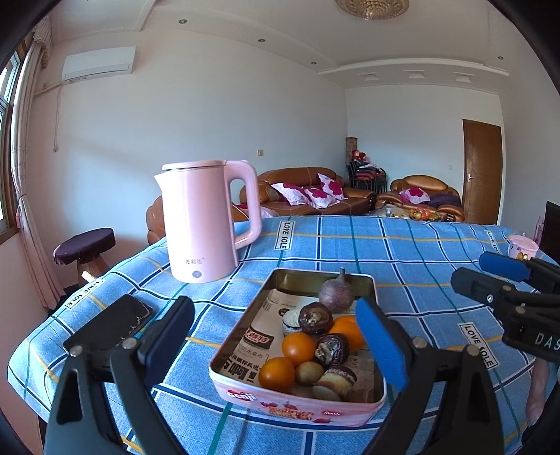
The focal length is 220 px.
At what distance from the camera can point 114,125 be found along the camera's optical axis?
143.0 cm

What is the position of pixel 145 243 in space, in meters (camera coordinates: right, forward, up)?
(-1.357, 1.963, -0.043)

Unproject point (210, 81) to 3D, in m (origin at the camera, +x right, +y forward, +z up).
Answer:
(-0.763, 1.971, 1.902)

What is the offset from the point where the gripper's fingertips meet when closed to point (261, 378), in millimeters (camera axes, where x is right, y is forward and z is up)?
(-11, 33, -91)

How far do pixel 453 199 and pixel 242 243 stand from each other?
3.73m

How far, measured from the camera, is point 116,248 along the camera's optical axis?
1744 mm

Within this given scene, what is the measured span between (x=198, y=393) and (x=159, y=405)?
44mm

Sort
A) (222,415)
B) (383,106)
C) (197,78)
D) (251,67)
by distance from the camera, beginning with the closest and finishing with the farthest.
(222,415), (197,78), (251,67), (383,106)

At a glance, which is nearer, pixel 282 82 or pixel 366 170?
pixel 282 82

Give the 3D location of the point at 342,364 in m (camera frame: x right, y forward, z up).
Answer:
(0.067, 0.178, -0.124)

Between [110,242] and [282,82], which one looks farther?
[282,82]

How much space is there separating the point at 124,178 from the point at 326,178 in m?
2.76

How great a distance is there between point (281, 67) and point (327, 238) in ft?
11.30

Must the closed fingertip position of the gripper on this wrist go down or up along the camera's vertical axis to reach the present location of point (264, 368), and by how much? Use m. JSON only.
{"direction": "down", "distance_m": 0.083}

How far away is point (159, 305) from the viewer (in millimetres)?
297

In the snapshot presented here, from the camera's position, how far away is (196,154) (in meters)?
2.15

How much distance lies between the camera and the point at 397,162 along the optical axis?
3.57m

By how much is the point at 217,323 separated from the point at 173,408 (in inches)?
5.25

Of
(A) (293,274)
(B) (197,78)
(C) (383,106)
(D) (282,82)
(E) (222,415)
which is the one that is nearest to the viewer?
(E) (222,415)

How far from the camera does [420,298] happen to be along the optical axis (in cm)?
27.6

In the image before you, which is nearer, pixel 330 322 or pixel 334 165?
pixel 330 322

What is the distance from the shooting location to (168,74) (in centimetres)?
160.2

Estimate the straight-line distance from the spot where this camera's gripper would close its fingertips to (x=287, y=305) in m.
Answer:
0.18

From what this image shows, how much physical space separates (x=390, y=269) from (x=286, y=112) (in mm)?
3221

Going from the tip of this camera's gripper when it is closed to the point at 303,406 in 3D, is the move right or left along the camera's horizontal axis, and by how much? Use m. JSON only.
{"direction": "right", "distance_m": 0.023}

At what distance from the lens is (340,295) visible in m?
0.26

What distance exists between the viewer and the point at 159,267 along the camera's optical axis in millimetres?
392
